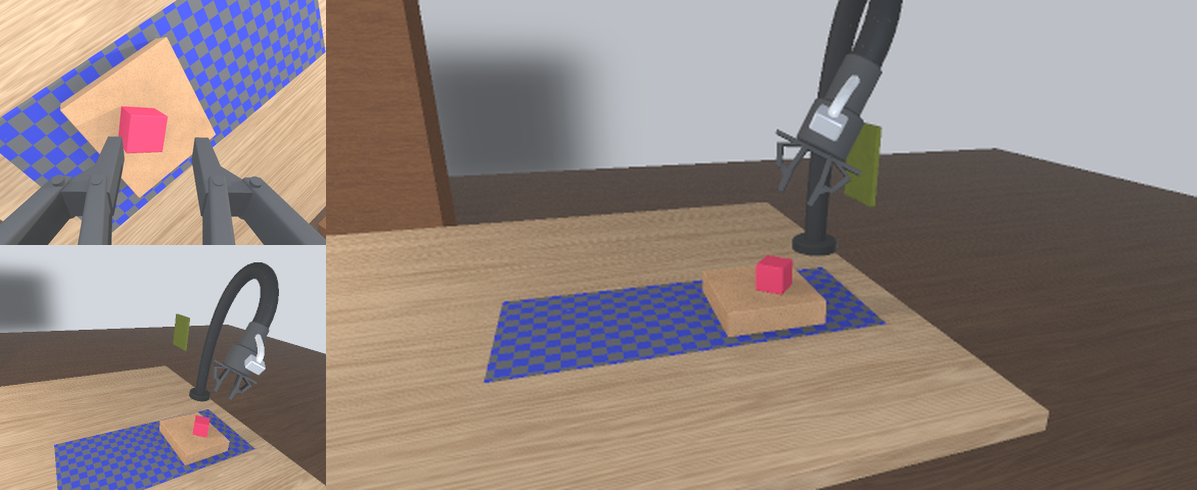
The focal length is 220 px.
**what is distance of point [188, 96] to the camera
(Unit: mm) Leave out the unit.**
293

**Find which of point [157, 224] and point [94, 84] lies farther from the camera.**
point [157, 224]

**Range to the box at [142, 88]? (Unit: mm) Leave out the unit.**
264

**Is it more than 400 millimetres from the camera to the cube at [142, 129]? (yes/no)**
No

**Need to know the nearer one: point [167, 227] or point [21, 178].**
point [21, 178]

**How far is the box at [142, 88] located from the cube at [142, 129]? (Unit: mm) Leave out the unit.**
59

